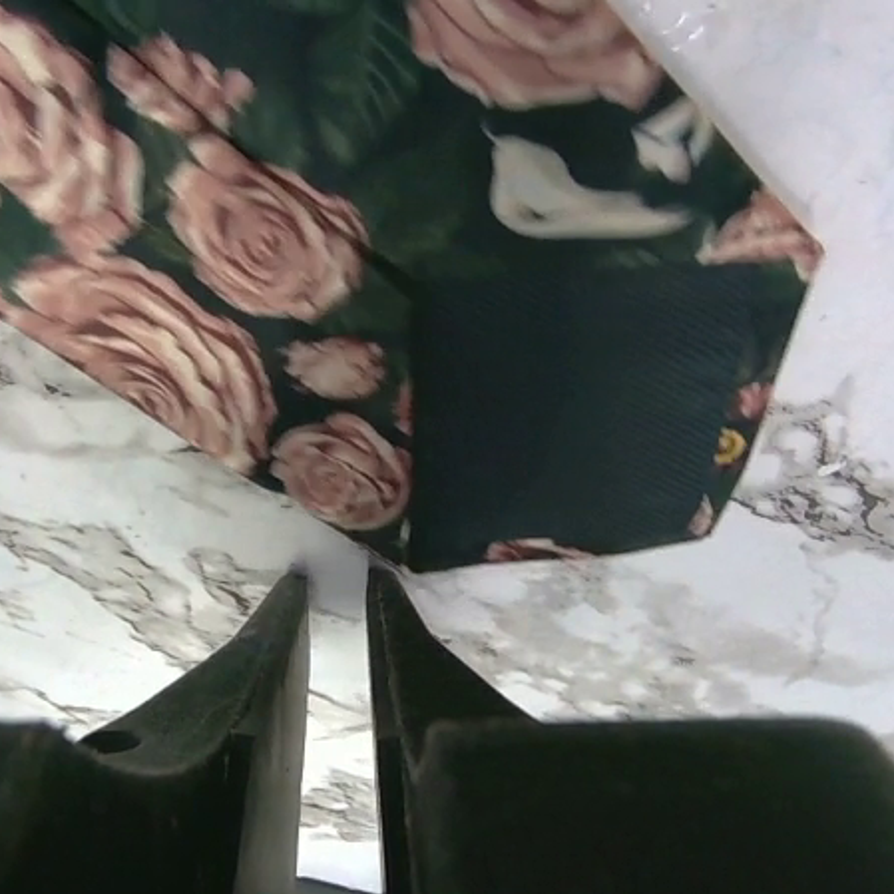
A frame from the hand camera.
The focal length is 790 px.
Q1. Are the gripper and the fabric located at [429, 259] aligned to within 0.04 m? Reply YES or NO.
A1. NO.

